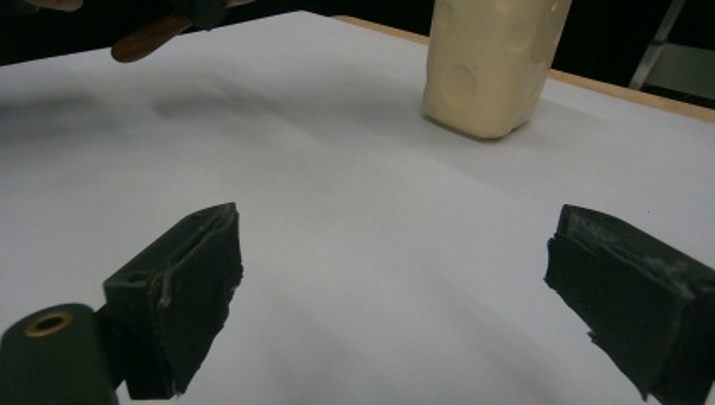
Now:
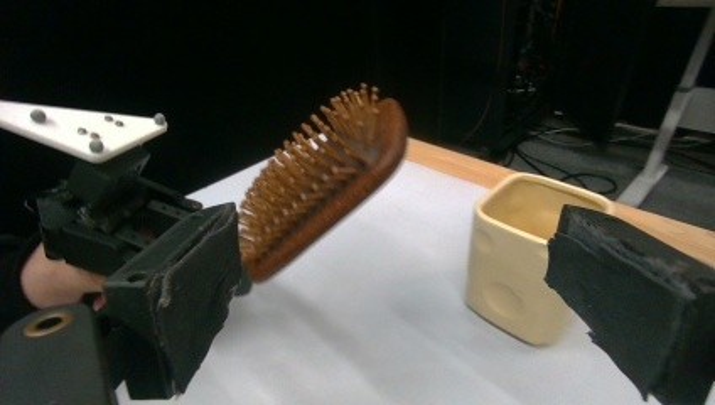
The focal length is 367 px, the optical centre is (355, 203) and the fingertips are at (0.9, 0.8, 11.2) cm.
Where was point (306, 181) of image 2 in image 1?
out of view
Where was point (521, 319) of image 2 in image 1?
[474, 104]
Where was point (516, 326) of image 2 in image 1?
[467, 117]
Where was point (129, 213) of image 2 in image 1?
out of view
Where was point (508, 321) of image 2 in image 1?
[459, 113]
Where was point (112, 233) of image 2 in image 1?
out of view
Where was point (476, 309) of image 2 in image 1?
[429, 113]
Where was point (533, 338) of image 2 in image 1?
[483, 128]
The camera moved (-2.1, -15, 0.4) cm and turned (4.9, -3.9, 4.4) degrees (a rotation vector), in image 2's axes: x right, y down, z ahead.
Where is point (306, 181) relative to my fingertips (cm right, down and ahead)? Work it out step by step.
Same point in image 1: out of view, so can't triangulate
Depth by eye ≈ 18.8 cm
Right of the camera = (x - centre x) * depth / focal length = (306 - 355) * 18.8 / 367 = -2.5 cm
Down from the camera = (y - centre y) * depth / focal length = (181 - 203) * 18.8 / 367 = -1.1 cm
From the fingertips = (right, down, depth) - fingertips = (-2.5, -1.1, 18.8) - (0.9, 0.8, 11.2) = (-3.4, -1.9, 7.6) cm
If I closed now, would that point be between the fingertips? no
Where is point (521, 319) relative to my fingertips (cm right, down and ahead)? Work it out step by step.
Same point in image 1: (474, 104)
Lens distortion: small
Without the rotation = (474, 104) rotated by (-4.9, 3.9, -4.4) degrees = (493, 125)
Parallax in y = 125 - 319 = -194 px
Pixels from centre = 125 - 203 = -78 px
Depth = (focal length * move down - pixels from centre * move ahead) / parallax = (367 * (-15) - (-78) * 0.4) / (-194) = (-5505 - (-31.2)) / (-194) = -5473.8 / (-194) = 28.2 cm
Right of the camera = (x - centre x) * depth / focal length = (521 - 355) * 28.2 / 367 = 12.8 cm
Down from the camera = (y - centre y) * depth / focal length = (319 - 203) * 28.2 / 367 = 8.9 cm
From the fingertips = (right, down, depth) - fingertips = (12.8, 8.9, 28.2) - (0.9, 0.8, 11.2) = (11.9, 8.1, 17.0) cm
If I closed now, would that point be between the fingertips? no
